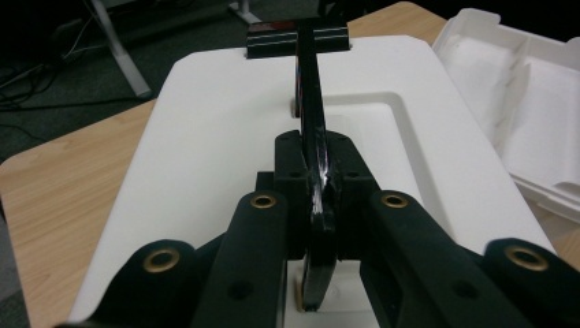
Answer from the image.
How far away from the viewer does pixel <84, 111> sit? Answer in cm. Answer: 133.9 centimeters
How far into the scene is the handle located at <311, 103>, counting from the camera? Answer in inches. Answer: 4.6 inches
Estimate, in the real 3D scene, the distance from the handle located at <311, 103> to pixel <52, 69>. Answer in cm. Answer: 190.5 centimeters
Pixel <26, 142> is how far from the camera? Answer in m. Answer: 1.228 meters
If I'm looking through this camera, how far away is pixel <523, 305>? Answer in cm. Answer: 5.3 centimeters
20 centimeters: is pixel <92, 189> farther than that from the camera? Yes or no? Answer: yes
